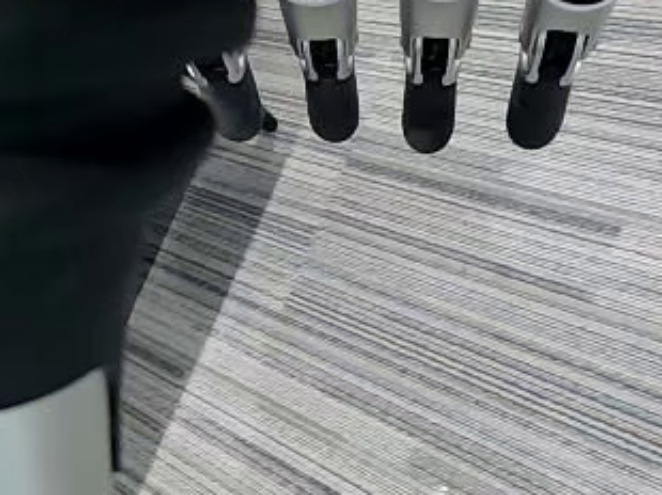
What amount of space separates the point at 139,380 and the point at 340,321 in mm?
293

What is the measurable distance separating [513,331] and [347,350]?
0.19 meters

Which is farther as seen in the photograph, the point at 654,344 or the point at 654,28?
the point at 654,28

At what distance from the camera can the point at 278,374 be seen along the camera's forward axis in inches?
30.01

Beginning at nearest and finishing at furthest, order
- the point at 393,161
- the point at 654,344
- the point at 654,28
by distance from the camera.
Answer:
the point at 654,344 < the point at 654,28 < the point at 393,161

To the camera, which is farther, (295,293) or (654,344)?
(295,293)

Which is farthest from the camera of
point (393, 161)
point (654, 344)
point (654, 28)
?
point (393, 161)

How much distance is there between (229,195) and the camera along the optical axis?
883 mm

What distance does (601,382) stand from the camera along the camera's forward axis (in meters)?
0.58

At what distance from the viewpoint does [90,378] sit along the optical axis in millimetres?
75

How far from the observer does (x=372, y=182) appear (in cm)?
77.9

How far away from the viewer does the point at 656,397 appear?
55.1 cm

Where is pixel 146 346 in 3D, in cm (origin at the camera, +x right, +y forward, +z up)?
(-23.5, 87.4, -12.8)

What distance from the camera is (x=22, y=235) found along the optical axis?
0.06 m

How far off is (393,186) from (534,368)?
262mm

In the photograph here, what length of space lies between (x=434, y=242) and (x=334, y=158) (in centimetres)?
18.3

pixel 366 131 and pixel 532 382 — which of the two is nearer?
pixel 532 382

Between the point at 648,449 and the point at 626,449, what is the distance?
0.02m

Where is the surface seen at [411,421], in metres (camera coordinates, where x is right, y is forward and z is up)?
(0.081, 0.662, -0.175)

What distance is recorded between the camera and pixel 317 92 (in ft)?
0.64

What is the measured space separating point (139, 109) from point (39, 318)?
0.075 feet

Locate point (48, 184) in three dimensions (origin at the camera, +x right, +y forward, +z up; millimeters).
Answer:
(-25, 64, 6)

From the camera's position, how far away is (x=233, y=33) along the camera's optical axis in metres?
0.08
